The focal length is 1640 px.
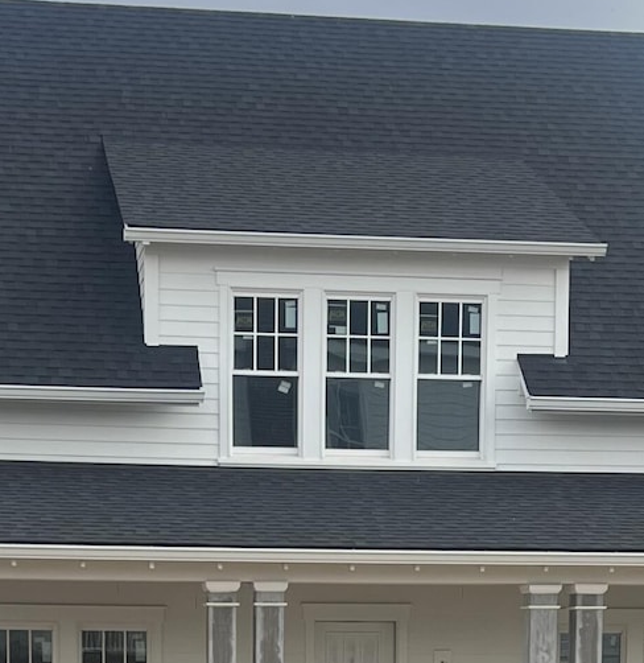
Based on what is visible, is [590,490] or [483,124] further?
[483,124]

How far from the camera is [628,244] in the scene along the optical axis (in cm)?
1755

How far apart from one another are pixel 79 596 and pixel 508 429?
14.5 feet

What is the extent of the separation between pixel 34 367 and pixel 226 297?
1921mm

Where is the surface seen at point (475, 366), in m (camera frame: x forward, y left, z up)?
(16.03, -1.51, -0.34)

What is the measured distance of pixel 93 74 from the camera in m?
18.7

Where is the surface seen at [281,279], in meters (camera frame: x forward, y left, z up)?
(15.77, 0.38, 0.49)

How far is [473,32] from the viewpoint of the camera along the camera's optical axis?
20.0 m

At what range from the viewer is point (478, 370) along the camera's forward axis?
1601 centimetres

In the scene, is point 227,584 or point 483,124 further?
point 483,124

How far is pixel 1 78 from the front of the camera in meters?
18.4

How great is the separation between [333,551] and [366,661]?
8.66ft

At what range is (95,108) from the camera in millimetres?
18246

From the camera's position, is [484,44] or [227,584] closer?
[227,584]

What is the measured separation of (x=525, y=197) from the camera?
16.9 m

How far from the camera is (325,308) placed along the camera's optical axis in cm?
1581

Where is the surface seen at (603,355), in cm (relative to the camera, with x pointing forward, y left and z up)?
(1619, -280, -24)

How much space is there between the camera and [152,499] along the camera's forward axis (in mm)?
14440

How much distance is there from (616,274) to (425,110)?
3068 millimetres

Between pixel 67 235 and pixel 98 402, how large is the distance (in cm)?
230

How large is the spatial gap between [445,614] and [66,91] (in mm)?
7199
